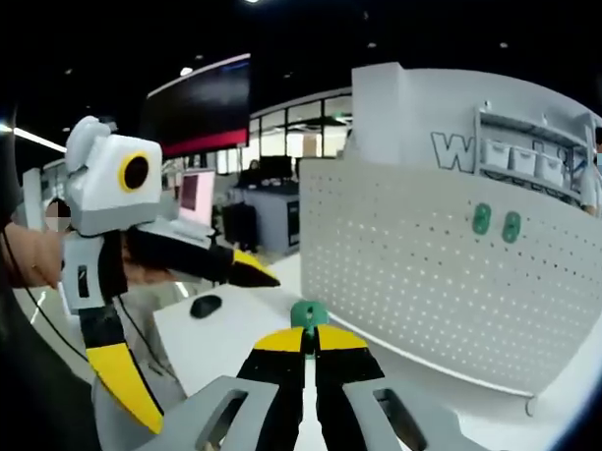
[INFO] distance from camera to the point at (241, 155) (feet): 17.1
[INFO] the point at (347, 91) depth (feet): 10.3
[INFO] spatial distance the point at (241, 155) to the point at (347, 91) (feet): 10.6
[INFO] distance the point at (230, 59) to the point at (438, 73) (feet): 9.0
